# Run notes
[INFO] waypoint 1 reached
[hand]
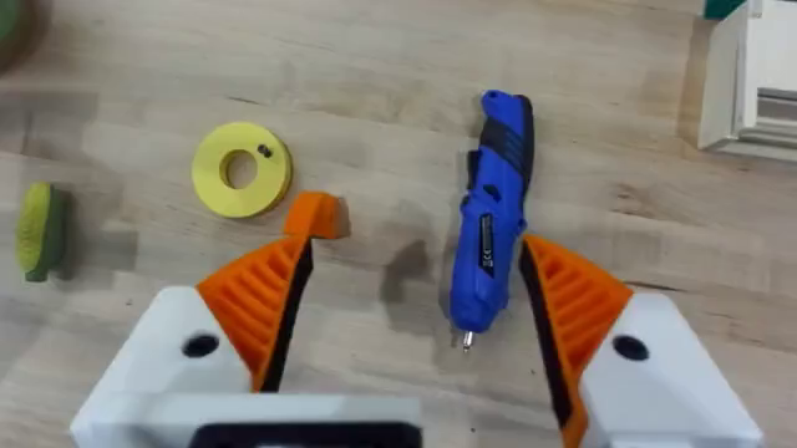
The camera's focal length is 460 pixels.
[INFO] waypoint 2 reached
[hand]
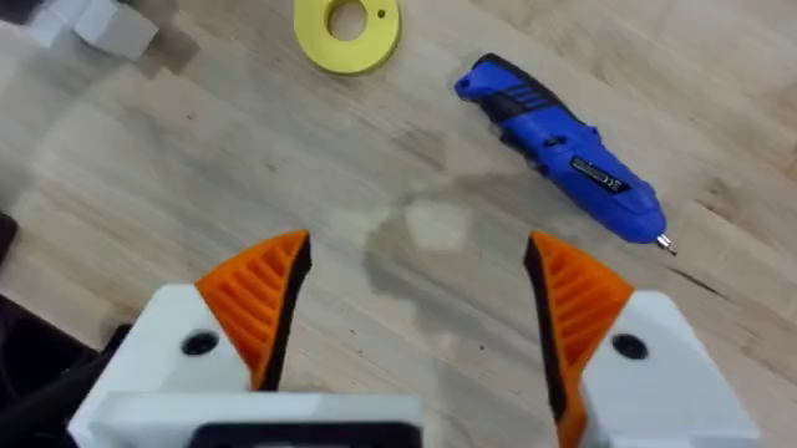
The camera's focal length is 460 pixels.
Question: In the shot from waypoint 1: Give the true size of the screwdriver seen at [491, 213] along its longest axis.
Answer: close to 19.9 cm

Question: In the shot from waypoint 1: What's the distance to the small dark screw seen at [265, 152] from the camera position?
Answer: 40.9 cm.

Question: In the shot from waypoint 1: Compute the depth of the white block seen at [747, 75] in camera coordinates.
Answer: Somewhere near 34.5 cm.

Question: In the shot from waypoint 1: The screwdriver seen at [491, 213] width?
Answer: Maybe 5.4 cm.

